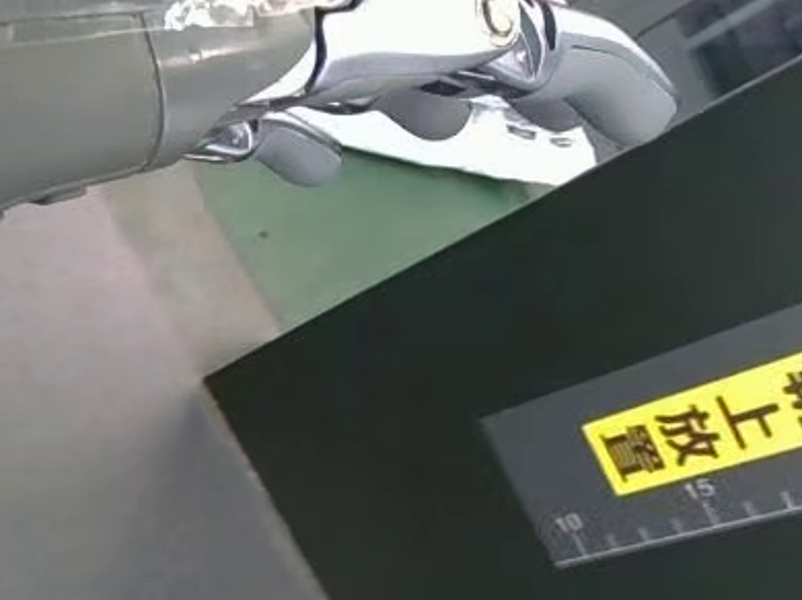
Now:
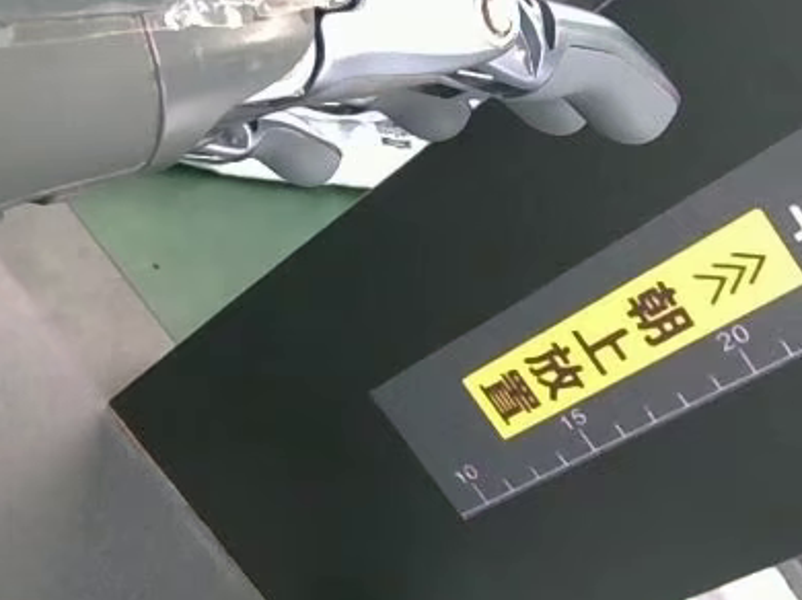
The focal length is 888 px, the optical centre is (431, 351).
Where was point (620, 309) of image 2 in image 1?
[775, 382]
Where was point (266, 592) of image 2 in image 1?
[334, 598]
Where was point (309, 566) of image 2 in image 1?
[384, 581]
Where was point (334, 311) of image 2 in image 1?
[455, 328]
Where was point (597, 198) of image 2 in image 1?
[774, 258]
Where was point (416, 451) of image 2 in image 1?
[519, 488]
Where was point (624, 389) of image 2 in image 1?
[763, 468]
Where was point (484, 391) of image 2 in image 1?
[604, 441]
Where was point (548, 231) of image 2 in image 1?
[709, 284]
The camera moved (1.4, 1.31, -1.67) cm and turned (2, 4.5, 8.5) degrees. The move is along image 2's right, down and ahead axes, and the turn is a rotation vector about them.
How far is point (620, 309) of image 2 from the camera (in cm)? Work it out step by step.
Same point in image 1: (775, 382)
Lens distortion: small
Corrected for the turn = (775, 382) rotated by (-2, -4.5, -8.5) degrees = (701, 367)
Parallax in x = 701 - 620 = 81 px
Pixels from centre = 701 - 431 = 270 px
Depth = (focal length × move right - pixels from centre × move ahead) / parallax = (888 × 1.4 - 270 × (-1.67)) / 81 = (1243.2 - (-450.9)) / 81 = 1694.1 / 81 = 20.9 cm
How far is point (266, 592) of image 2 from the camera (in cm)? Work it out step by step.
Same point in image 1: (334, 598)
Lens distortion: small
Corrected for the turn = (334, 598) rotated by (-2, -4.5, -8.5) degrees = (302, 652)
Parallax in y = 652 - 592 = 60 px
Pixels from centre = 652 - 351 = 301 px
Depth = (focal length × move down - pixels from centre × move ahead) / parallax = (888 × 1.31 - 301 × (-1.67)) / 60 = (1163.28 - (-502.67)) / 60 = 1665.95 / 60 = 27.8 cm
